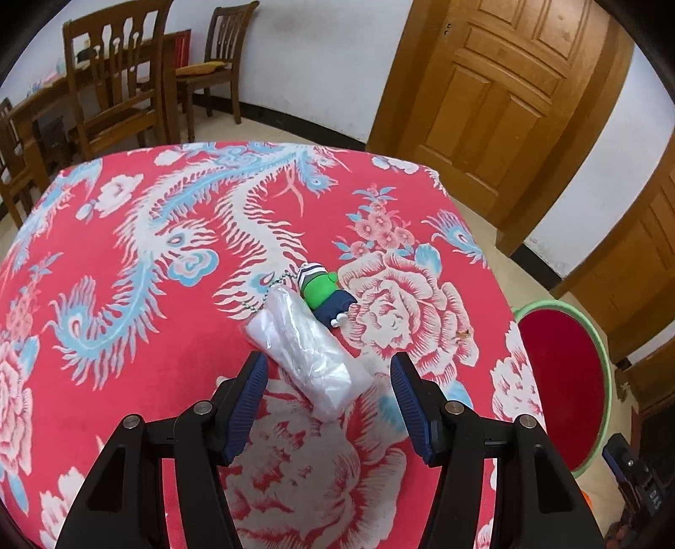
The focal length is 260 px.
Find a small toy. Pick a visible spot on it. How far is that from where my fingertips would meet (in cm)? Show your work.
Where the fingertips would meet: at (330, 357), depth: about 13.1 cm
Small toy: at (329, 302), depth: about 15.3 cm
Forward = object depth - fingertip depth = 15.3 - 13.1 = 2.2 cm
Right of the fingertips: about -0.1 cm
Down from the fingertips: about -2.7 cm
Straight-line distance = sqrt(forward^2 + right^2 + down^2) = sqrt(2.2^2 + (-0.1)^2 + (-2.7)^2) = 3.5 cm
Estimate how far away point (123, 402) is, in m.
0.11
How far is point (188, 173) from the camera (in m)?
0.23
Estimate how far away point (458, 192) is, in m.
1.33
